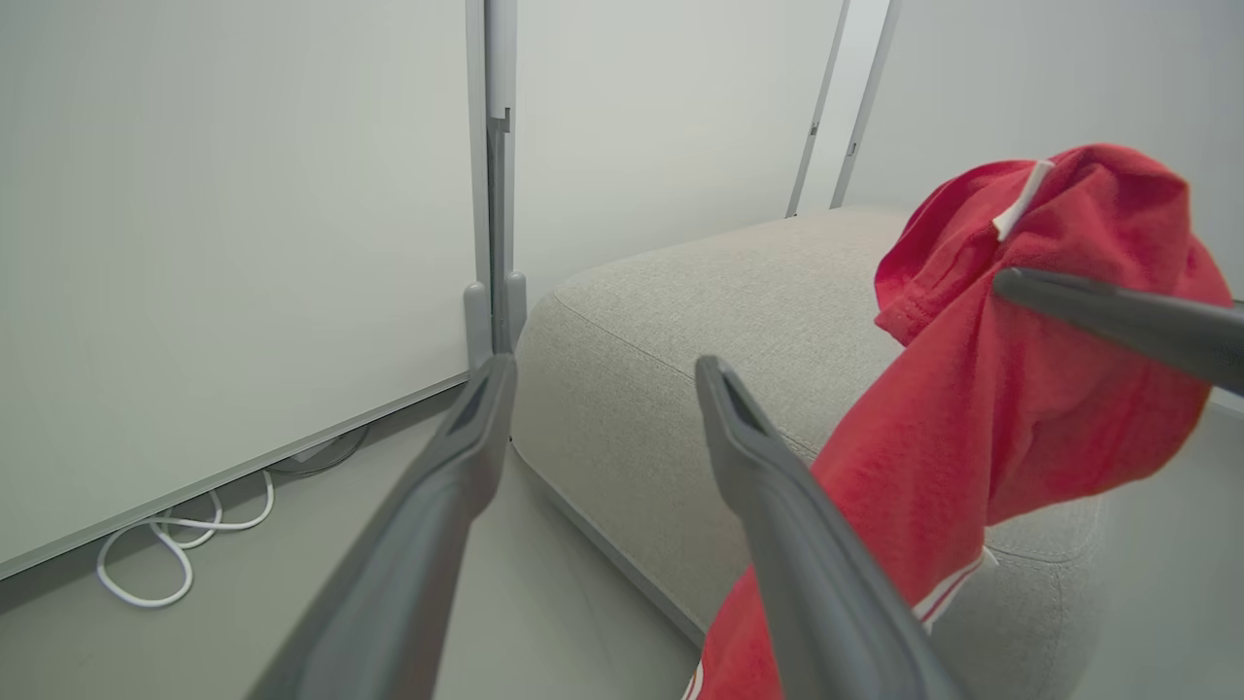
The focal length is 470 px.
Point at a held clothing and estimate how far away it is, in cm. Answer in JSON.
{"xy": [971, 427], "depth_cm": 15.6}
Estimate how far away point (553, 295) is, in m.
0.54
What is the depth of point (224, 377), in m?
0.53
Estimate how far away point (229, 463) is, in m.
0.57
